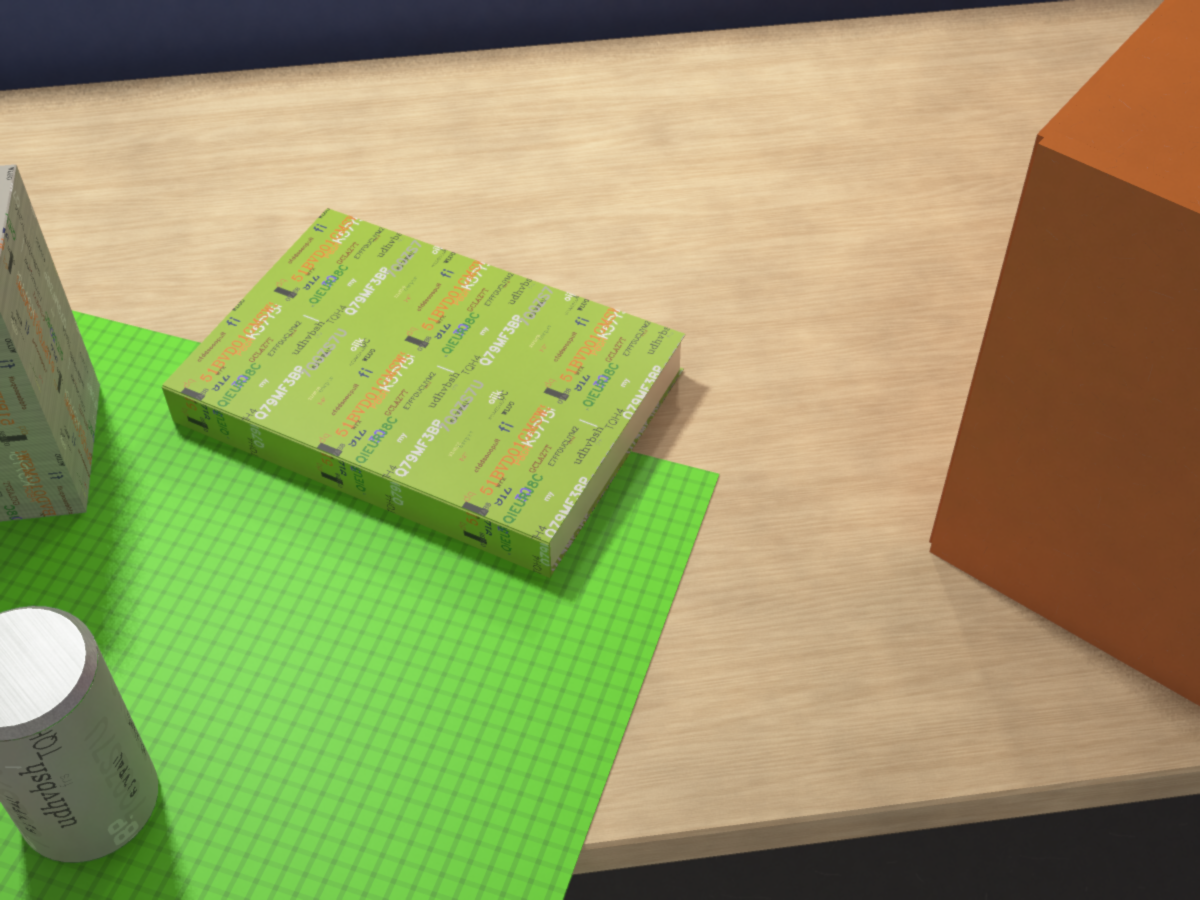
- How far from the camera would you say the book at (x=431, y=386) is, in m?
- Roughly 0.866 m
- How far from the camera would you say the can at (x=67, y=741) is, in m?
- Roughly 0.641 m
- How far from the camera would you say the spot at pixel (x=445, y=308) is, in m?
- Roughly 0.907 m
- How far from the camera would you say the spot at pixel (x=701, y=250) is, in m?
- Roughly 0.984 m
